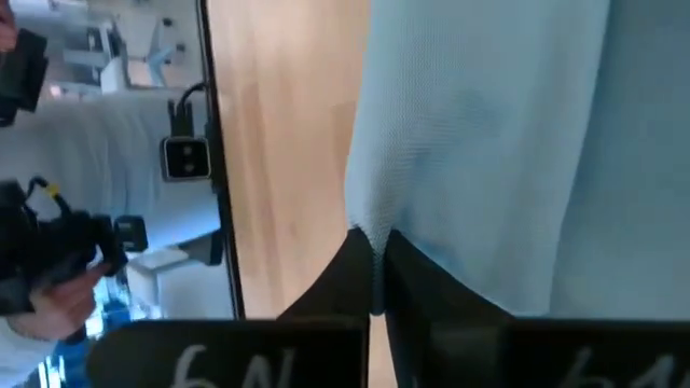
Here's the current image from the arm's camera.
- What's the depth to the light blue cloth near (373, 239)? Use a full sentence.
- The distance between the lens and the light blue cloth near (373, 239) is 3.9 inches.
- What's the depth to point (389, 176)? Use a full sentence.
- The distance between the lens and point (389, 176) is 4.0 inches.
- What's the depth to point (193, 79)? Use a full sentence.
- The distance between the lens and point (193, 79) is 15.9 inches.
- What's the depth to point (395, 201)? Use a full sentence.
- The distance between the lens and point (395, 201) is 4.1 inches.
- What's the depth to point (274, 115)? Use a full sentence.
- The distance between the lens and point (274, 115) is 11.2 inches.
- What's the depth to point (175, 369)? Use a full sentence.
- The distance between the lens and point (175, 369) is 1.4 inches.
